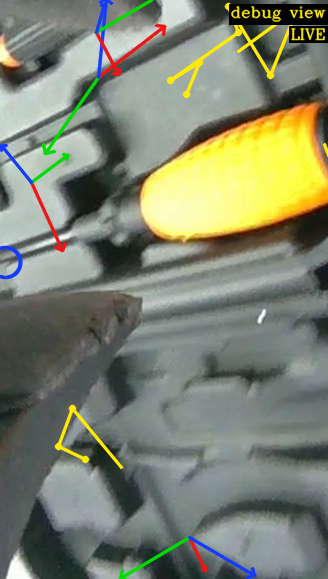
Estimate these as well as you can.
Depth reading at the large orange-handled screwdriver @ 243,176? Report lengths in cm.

17.7 centimetres

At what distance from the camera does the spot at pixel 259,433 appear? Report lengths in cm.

25.3 centimetres

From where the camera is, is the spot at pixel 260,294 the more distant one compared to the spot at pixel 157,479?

No

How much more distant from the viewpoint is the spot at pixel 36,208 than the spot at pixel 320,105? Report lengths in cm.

7.6 centimetres

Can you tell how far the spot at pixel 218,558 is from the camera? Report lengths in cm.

29.6 centimetres

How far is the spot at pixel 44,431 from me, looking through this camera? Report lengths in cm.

9.5 centimetres

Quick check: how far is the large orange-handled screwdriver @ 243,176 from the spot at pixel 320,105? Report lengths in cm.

2.7 centimetres

